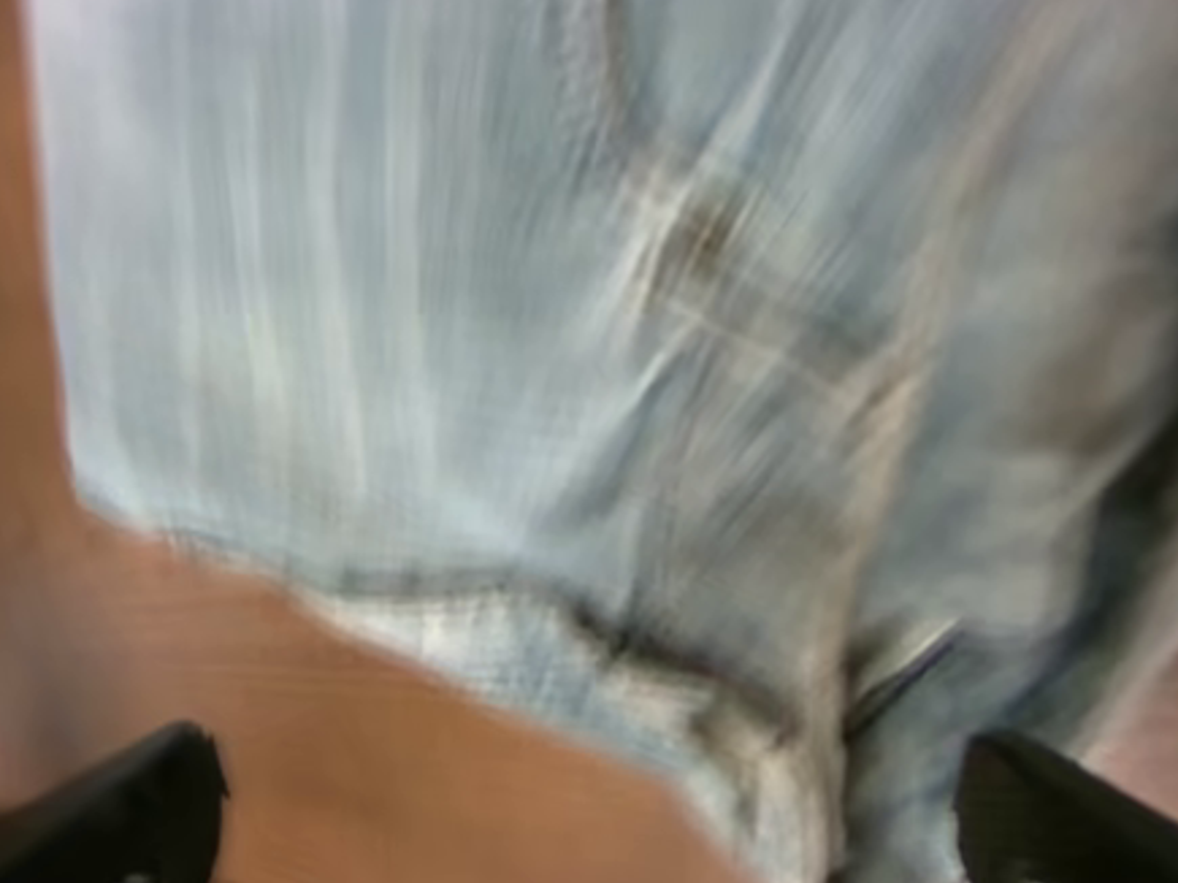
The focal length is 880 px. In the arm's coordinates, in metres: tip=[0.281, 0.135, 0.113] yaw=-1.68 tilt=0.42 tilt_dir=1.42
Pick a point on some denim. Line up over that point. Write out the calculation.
Denim: pixel (743, 334)
Going straight down, the gripper lands at: (818, 406)
Offset right in the image ≈ -0.019 m
Offset up in the image ≈ 0.015 m
Image right, in the arm's axes = (cos(yaw), sin(yaw)) = (cos(-1.68), sin(-1.68)) = (-0.109, -0.994)
Image up, in the arm's axes = (-sin(yaw), cos(yaw)) = (0.994, -0.109)
Move = offset right × image right + offset up × image up = -0.019 × (-0.109, -0.994) + 0.015 × (0.994, -0.109) = (0.017, 0.017) m
Goal = tip + move = (0.281, 0.135) + (0.017, 0.017) = (0.298, 0.152) m
Length of the move = √(0.017² + 0.017²) = 0.024 m
Lined up to begin with (within 0.02 m)? 0.024 ≥ 0.02, so no
